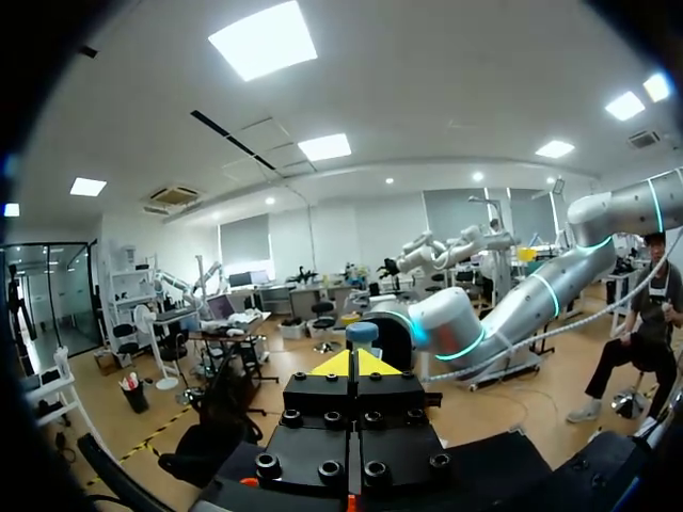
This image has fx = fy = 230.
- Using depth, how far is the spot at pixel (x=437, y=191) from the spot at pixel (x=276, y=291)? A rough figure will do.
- 4.35 m
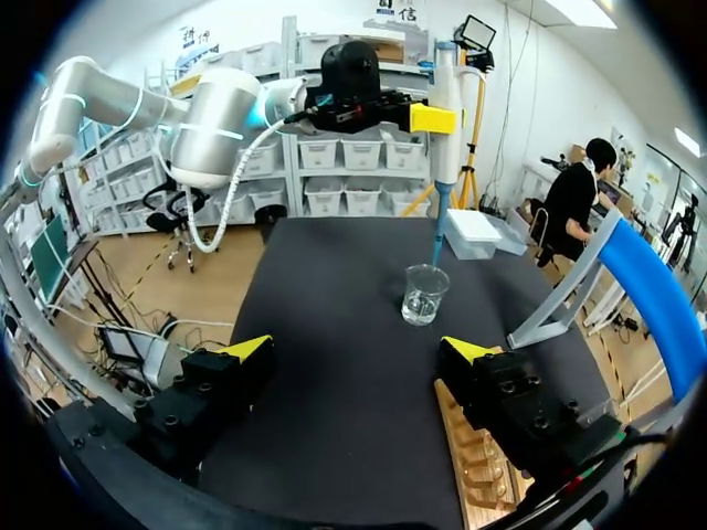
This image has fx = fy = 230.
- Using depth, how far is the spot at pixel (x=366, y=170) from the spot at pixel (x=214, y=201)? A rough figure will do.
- 1.33 m
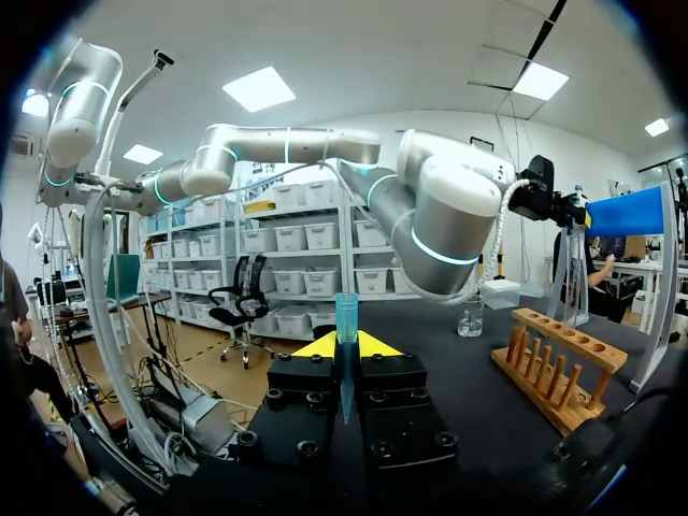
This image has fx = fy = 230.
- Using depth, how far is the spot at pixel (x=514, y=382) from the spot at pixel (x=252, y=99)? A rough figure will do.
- 2.77 m
